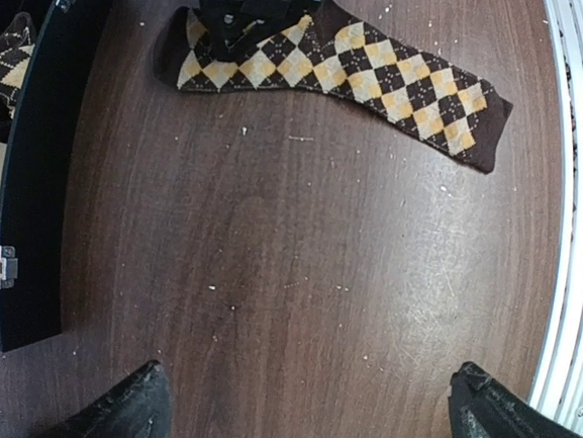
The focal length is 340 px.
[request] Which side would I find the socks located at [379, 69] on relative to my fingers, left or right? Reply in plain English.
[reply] To reach the socks located at [379, 69], the hand has to go right.
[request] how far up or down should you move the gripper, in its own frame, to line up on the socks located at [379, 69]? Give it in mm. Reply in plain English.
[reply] The up/down offset of the socks located at [379, 69] from the tool axis, in gripper coordinates, is 86 millimeters up.
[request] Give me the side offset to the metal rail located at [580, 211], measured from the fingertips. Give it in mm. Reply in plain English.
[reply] The lateral offset of the metal rail located at [580, 211] from the gripper fingertips is 256 millimeters to the right.
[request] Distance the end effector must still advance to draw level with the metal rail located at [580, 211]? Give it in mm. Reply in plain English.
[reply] The axial distance from the jaws to the metal rail located at [580, 211] is 167 millimeters.
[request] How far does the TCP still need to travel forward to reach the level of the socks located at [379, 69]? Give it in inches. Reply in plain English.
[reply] The approach depth from the fingertips to the socks located at [379, 69] is about 8.5 inches.
